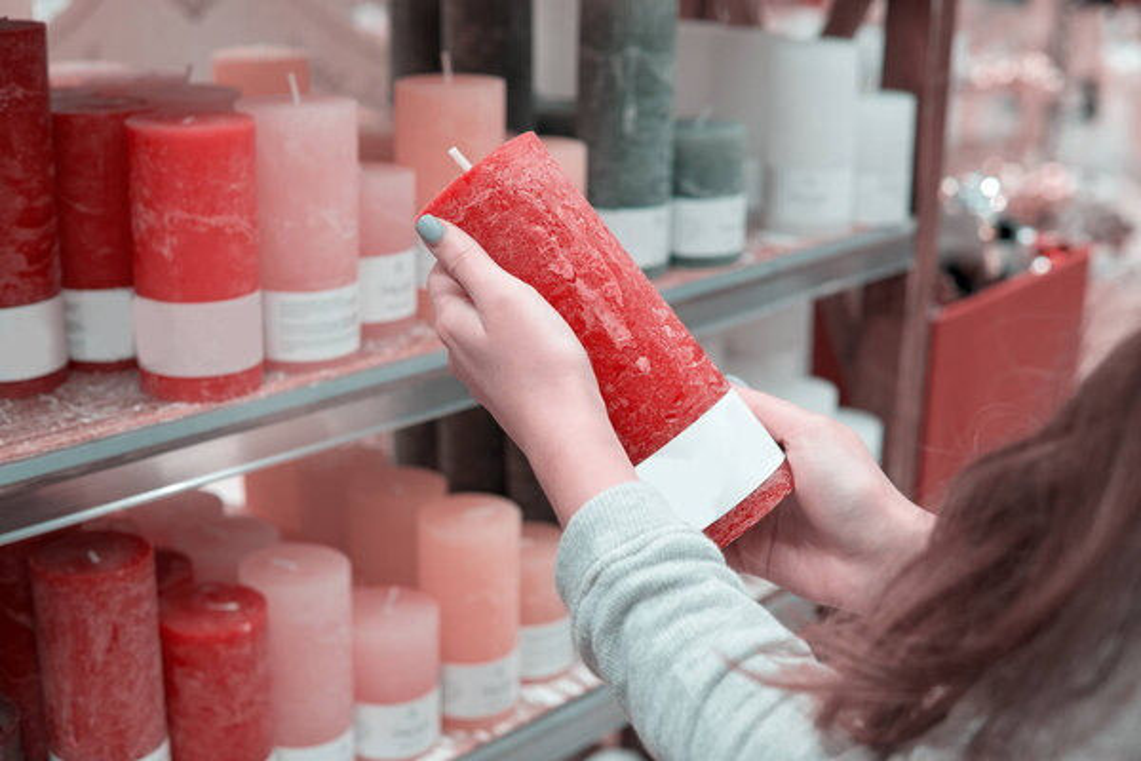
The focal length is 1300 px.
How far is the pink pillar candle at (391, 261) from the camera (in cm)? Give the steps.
Opposite edges: (388, 163), (388, 335)
True size ≈ 13.5 cm
Size in the image = 335 − 163 = 172 px
Distance = focal length × true size / size in the image = 1300 × 13.5 / 172 = 102.0 cm
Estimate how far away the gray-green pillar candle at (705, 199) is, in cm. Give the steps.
Opposite edges: (710, 115), (707, 266)
True size ≈ 14.1 cm
Size in the image = √((710 − 707)² + (266 − 115)²) = 151 px
Distance = focal length × true size / size in the image = 1300 × 14.1 / 151 = 121.4 cm
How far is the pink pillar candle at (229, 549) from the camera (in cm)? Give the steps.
Opposite edges: (180, 551), (277, 532)
True size ≈ 8.5 cm
Size in the image = √((277 − 180)² + (551 − 532)²) = 99 px
Distance = focal length × true size / size in the image = 1300 × 8.5 / 99 = 111.6 cm
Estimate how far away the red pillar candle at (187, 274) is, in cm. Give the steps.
Opposite edges: (192, 113), (203, 402)
True size ≈ 19.5 cm
Size in the image = √((203 − 192)² + (402 − 113)²) = 289 px
Distance = focal length × true size / size in the image = 1300 × 19.5 / 289 = 87.7 cm
